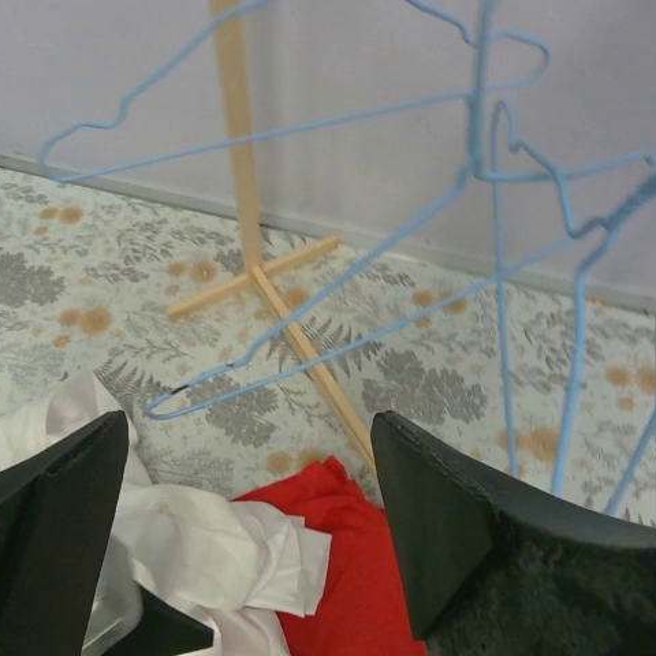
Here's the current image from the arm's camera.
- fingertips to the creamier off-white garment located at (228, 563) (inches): 15.9
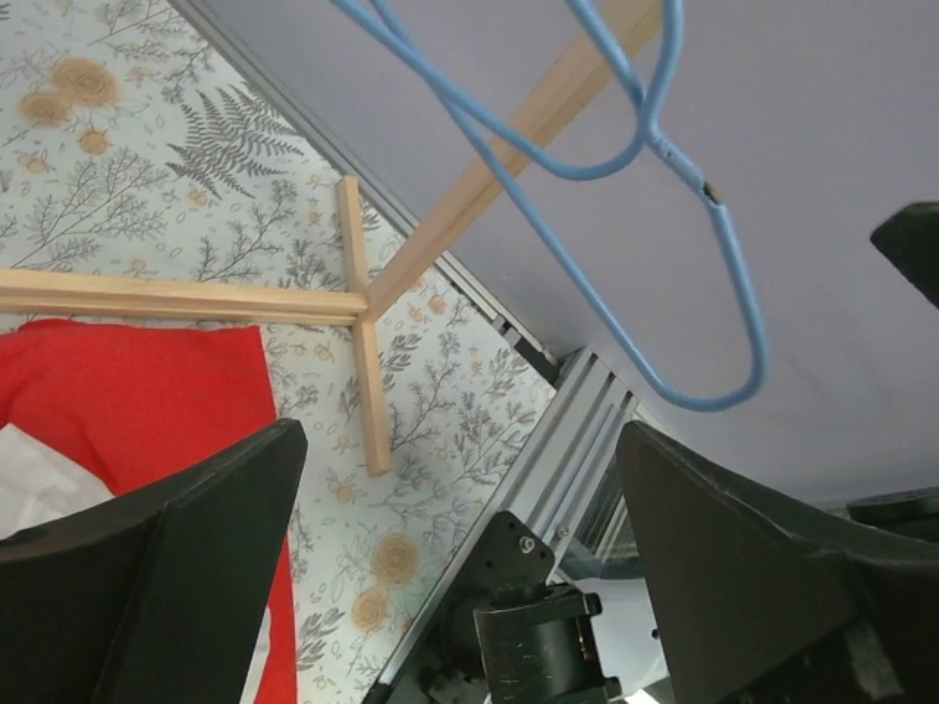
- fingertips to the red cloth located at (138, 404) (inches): 12.4
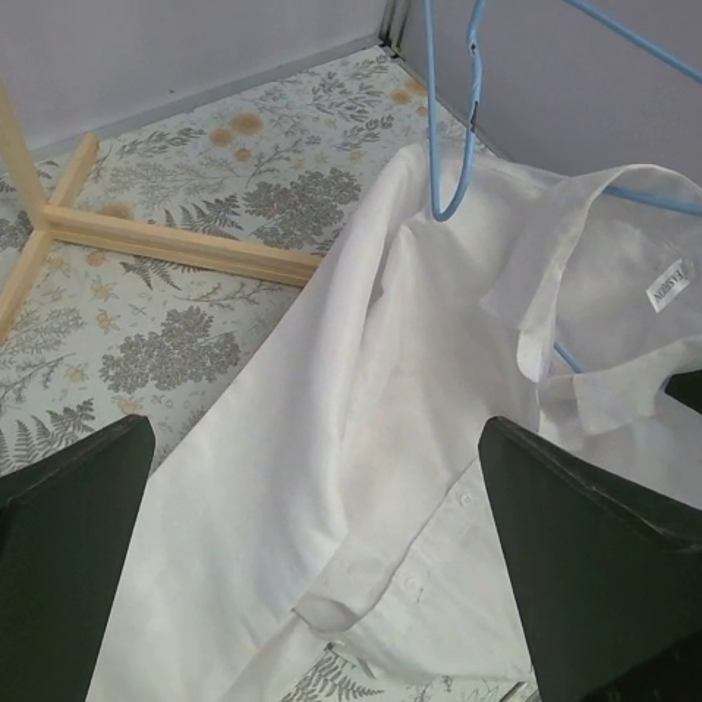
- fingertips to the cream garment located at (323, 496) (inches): 9.7
